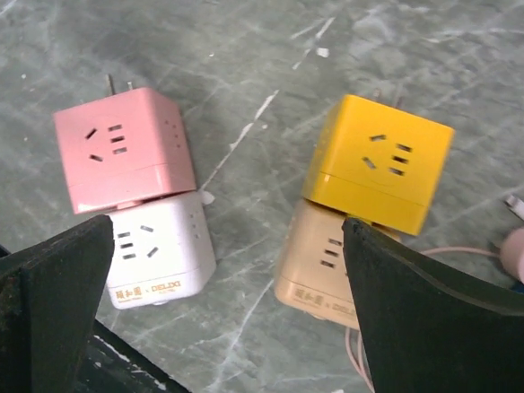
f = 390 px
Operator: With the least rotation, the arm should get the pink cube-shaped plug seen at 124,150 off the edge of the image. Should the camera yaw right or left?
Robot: Right.
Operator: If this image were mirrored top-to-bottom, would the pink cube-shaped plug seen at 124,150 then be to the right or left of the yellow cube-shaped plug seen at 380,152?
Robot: Left.
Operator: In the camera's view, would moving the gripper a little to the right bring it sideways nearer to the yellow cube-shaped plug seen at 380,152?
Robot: Yes.
